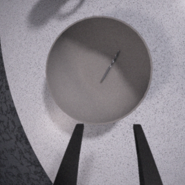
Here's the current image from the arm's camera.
Prompt: From the camera's point of view, is the spot at column 73, row 93 or the spot at column 12, row 53 farther away? Reply in plain English.
Response: The spot at column 12, row 53, it's more distant.

Prompt: Which is closer to where the photo was taken from, the spot at column 149, row 44 or the spot at column 22, row 118? Reply in plain English.
Response: The spot at column 149, row 44 is closer to the camera.

Prompt: For this image, is the camera closer to the bowl located at column 88, row 67 or not, when compared with the spot at column 142, row 58?
Response: no

Prompt: Please report the distance between the lens and the spot at column 66, row 58. Reply in plain English.
Response: Roughly 24.7 centimetres from the viewpoint.

Prompt: Where along the depth axis is the spot at column 27, row 6, counting from the camera? Reply in plain English.
Response: That's 28.5 centimetres.

Prompt: Please compute the straight-line distance between the spot at column 22, row 118 and the spot at column 12, row 53. Reply in plain English.
Response: Roughly 17.0 centimetres in a straight line.

